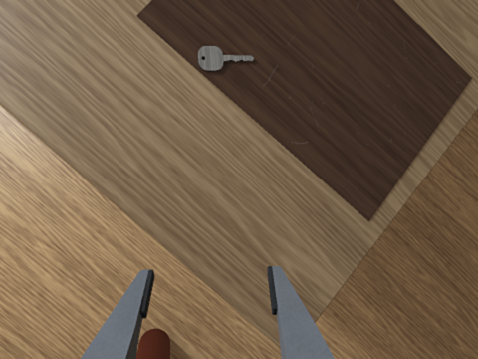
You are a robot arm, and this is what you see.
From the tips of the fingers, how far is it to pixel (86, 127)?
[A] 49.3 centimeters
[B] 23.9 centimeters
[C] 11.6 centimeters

[B] 23.9 centimeters

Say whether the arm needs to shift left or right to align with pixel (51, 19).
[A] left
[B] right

[A] left

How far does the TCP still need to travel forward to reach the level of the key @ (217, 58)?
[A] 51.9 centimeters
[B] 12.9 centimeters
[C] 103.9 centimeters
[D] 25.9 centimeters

[D] 25.9 centimeters

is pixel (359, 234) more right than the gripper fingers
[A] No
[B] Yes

[B] Yes

